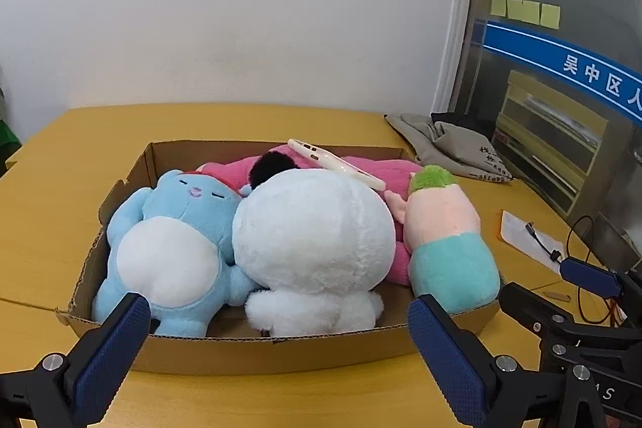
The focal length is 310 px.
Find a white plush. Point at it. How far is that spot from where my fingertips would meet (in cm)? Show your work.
Where the fingertips would meet: pixel (277, 284), depth ≈ 13.1 cm
White plush: pixel (313, 235), depth ≈ 25.0 cm
Ahead = object depth - fingertip depth = 25.0 - 13.1 = 11.9 cm
Right of the fingertips ≈ 2.8 cm
Down from the fingertips ≈ -0.8 cm
Total distance = √(ahead² + right² + down²) = √(11.9² + 2.8² + (-0.8)²) = 12.3 cm
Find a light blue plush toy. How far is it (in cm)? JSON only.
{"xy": [169, 235], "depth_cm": 27.6}
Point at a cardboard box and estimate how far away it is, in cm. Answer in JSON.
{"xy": [234, 348], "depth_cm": 22.3}
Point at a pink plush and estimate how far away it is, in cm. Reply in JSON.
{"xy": [395, 171], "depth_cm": 39.9}
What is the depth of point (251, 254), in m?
0.272
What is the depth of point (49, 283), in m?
0.321
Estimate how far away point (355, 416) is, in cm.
24.0
